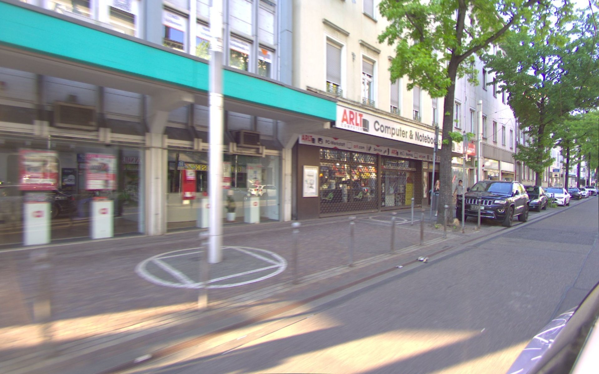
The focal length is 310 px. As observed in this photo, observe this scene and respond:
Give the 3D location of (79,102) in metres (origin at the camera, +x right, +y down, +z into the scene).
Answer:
(-5.18, -1.88, 7.41)

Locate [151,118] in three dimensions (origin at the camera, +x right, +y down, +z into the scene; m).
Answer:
(-3.74, -1.61, 8.03)

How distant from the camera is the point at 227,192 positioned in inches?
485

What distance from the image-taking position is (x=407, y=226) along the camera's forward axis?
10562 millimetres

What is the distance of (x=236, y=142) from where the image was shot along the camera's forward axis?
33.0ft

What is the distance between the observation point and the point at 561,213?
17.3 meters

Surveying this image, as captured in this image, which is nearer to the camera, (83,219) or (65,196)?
(83,219)

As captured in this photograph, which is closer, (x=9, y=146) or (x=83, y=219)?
(x=83, y=219)

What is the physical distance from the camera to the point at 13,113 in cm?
649

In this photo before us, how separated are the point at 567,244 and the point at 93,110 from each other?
12.0 meters

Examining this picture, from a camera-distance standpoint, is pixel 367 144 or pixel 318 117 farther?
pixel 367 144

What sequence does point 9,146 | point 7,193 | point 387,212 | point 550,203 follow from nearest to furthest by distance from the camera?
point 7,193 < point 9,146 < point 387,212 < point 550,203

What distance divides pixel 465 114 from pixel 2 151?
88.9ft

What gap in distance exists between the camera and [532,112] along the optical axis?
25142 mm

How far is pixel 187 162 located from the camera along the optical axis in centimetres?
1698

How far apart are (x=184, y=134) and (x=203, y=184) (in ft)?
9.74

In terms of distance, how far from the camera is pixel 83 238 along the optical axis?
742 centimetres

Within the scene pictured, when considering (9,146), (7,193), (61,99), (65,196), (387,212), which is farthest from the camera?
(65,196)

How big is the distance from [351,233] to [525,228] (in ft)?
22.0

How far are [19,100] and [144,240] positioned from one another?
3926 millimetres

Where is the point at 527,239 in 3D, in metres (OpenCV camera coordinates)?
(6.51, 1.50, 8.68)

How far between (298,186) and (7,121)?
808cm

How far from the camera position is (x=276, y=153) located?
36.7 feet
